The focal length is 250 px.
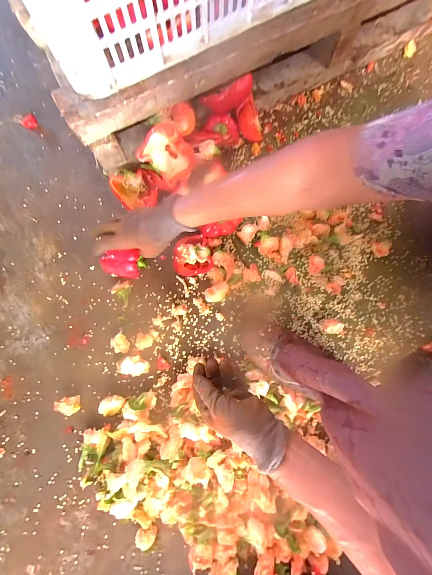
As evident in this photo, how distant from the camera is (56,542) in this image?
434 millimetres

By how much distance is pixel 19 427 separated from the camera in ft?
1.529

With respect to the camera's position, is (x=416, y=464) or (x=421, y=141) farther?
(x=421, y=141)

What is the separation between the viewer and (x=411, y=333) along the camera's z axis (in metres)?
0.494

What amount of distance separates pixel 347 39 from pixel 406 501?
0.748 meters

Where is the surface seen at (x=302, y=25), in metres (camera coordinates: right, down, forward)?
(0.151, -0.460, 0.437)

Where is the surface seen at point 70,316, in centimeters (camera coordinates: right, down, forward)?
(-29.3, 5.8, 50.1)

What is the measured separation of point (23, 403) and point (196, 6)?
0.718 m

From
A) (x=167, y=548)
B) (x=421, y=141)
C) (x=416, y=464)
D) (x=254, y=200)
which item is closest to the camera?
(x=416, y=464)

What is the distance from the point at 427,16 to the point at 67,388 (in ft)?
3.810

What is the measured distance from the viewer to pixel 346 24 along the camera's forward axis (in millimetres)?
477

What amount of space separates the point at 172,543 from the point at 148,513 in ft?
0.232

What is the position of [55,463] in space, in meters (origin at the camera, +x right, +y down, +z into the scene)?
(-0.295, 0.324, 0.457)

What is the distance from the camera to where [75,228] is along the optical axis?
53.5cm

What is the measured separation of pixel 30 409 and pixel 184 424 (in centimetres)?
29.7

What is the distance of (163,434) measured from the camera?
437mm

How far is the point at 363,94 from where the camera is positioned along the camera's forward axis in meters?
0.589

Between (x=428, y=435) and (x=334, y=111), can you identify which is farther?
(x=334, y=111)

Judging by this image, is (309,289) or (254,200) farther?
(309,289)

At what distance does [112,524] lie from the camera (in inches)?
17.19

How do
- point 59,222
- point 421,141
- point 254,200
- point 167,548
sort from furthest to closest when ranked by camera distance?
point 59,222 → point 167,548 → point 254,200 → point 421,141

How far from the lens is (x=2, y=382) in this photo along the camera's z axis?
478 mm

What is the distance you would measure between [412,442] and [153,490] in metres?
0.421
